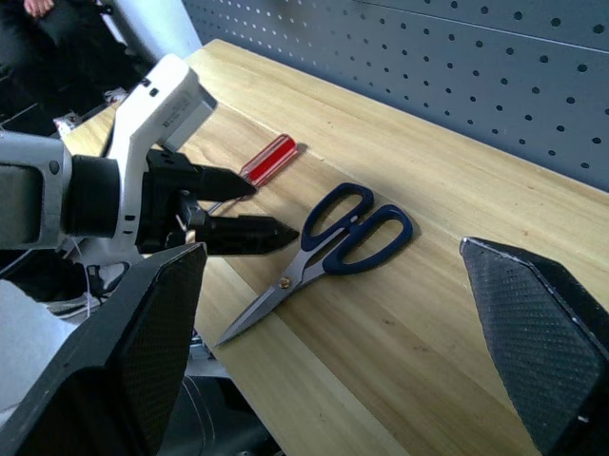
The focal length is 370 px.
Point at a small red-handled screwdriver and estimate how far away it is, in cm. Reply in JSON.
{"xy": [267, 158], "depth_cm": 38.1}
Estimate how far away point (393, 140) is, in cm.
36.8
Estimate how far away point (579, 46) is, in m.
0.25
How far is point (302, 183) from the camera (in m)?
0.37
